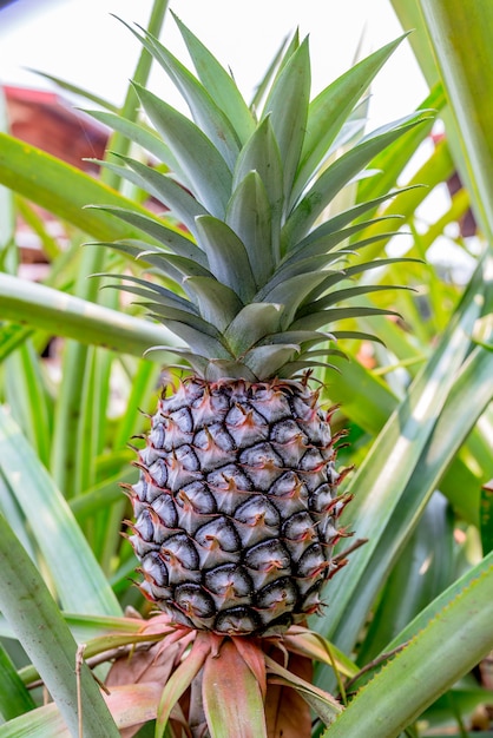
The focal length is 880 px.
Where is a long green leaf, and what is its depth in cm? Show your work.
Location: (400, 459)
Edges: (326, 632), (481, 264)
Apparent span = √((481 - 326)² + (632 - 264)²) = 399 px
Physical span ≈ 26.4 cm
Distance from the camera = focal length × physical span / apparent span = 880 × 26.4 / 399 = 58.2 cm
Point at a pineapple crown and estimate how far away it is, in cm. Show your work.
Location: (254, 211)
Edges: (247, 377), (296, 34)
Apparent span = √((296 - 247)² + (377 - 34)²) = 346 px
Physical span ≈ 18.7 cm
Distance from the camera = focal length × physical span / apparent span = 880 × 18.7 / 346 = 47.6 cm
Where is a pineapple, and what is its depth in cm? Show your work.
Location: (245, 335)
Edges: (231, 632), (293, 38)
Apparent span = √((293 - 231)² + (632 - 38)²) = 597 px
Physical span ≈ 31.5 cm
Distance from the camera = focal length × physical span / apparent span = 880 × 31.5 / 597 = 46.4 cm
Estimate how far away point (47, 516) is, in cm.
55.2
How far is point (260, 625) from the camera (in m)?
0.451
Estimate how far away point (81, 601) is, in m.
0.526
